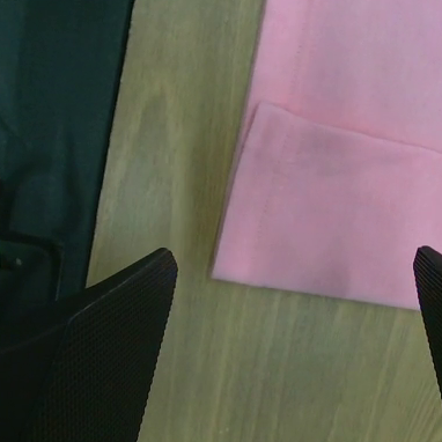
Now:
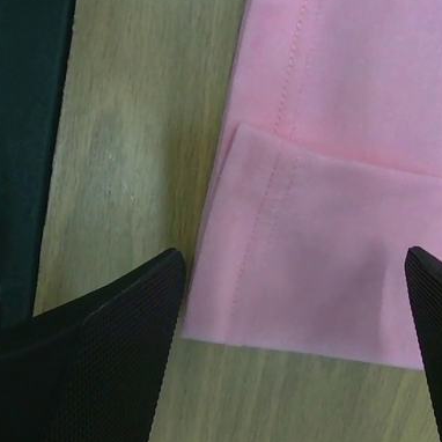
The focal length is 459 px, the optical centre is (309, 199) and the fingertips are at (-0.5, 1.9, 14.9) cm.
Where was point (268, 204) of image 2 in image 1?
[282, 166]
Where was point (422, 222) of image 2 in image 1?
[406, 183]
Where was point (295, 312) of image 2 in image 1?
[304, 257]
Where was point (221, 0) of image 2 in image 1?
[244, 9]
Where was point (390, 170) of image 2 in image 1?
[380, 140]
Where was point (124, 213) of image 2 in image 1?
[166, 178]
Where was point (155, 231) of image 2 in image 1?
[191, 193]
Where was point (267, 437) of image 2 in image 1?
[282, 374]
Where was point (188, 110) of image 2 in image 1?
[217, 95]
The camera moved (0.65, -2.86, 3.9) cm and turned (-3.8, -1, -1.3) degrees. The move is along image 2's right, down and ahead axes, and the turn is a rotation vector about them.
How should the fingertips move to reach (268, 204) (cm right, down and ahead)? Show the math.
In image 1: (282, 166)
Lens distortion: small
Without the rotation = (282, 166) rotated by (3.8, 1, 1.3) degrees = (291, 135)
Parallax in y = 135 − 204 = -69 px
Pixels from centre = 135 − 199 = -64 px
Depth = (focal length × move down − pixels from centre × move ahead) ÷ parallax = (459 × (-2.86) − (-64) × 3.9) ÷ (-69) = (-1312.74 − (-249.6)) ÷ (-69) = -1063.14 ÷ (-69) = 15.4 cm
Right of the camera = (x − centre x) × depth ÷ focal length = (268 − 309) × 15.4 ÷ 459 = -1.4 cm
Down from the camera = (y − centre y) × depth ÷ focal length = (204 − 199) × 15.4 ÷ 459 = 0.2 cm
Offset = (right, down, depth) − fingertips = (-1.4, 0.2, 15.4) − (-0.5, 1.9, 14.9) = (-0.9, -1.7, 0.5) cm
Would closing now pinch that exact spot? no
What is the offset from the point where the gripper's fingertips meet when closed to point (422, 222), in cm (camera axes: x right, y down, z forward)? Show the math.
In image 1: (406, 183)
Lens distortion: small
Without the rotation = (406, 183) rotated by (3.8, 1, 1.3) degrees = (416, 155)
Parallax in y = 155 − 222 = -67 px
Pixels from centre = 155 − 199 = -44 px
Depth = (focal length × move down − pixels from centre × move ahead) ÷ parallax = (459 × (-2.86) − (-44) × 3.9) ÷ (-67) = (-1312.74 − (-171.6)) ÷ (-67) = -1141.14 ÷ (-67) = 17.0 cm
Right of the camera = (x − centre x) × depth ÷ focal length = (422 − 309) × 17.0 ÷ 459 = 4.2 cm
Down from the camera = (y − centre y) × depth ÷ focal length = (222 − 199) × 17.0 ÷ 459 = 0.9 cm
Offset = (right, down, depth) − fingertips = (4.2, 0.9, 17.0) − (-0.5, 1.9, 14.9) = (4.7, -1.0, 2.1) cm
Would closing now pinch that exact spot? no
